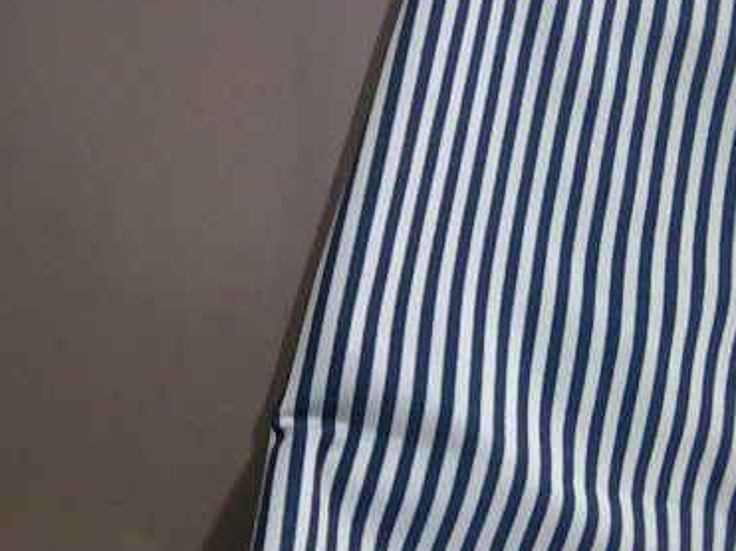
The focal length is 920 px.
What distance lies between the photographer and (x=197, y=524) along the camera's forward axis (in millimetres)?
210

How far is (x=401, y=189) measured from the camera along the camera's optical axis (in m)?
0.222

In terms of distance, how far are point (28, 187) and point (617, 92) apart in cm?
14.5

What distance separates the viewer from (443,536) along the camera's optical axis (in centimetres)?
21.1

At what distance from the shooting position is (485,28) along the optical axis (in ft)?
0.751

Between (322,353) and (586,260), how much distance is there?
0.068 metres

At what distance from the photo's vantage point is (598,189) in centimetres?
23.1

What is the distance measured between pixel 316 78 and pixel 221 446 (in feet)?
0.298

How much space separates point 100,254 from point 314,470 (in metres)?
0.070

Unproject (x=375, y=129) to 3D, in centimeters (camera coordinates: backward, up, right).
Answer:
(-22.3, 3.5, 0.2)

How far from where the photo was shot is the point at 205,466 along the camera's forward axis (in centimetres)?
21.2

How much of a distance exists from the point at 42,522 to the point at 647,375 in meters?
0.145

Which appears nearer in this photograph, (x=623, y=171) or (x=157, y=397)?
(x=157, y=397)

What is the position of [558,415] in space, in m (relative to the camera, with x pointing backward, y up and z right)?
(-0.223, -0.033, 0.044)

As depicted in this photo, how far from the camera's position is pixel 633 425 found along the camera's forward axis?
22.7cm

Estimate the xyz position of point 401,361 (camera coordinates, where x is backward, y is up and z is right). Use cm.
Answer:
(-21.4, -2.0, 0.8)

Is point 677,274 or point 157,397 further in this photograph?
point 677,274

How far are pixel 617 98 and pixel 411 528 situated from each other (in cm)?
11.6

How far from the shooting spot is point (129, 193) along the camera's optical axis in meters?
0.213

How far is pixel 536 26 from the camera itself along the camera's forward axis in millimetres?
232
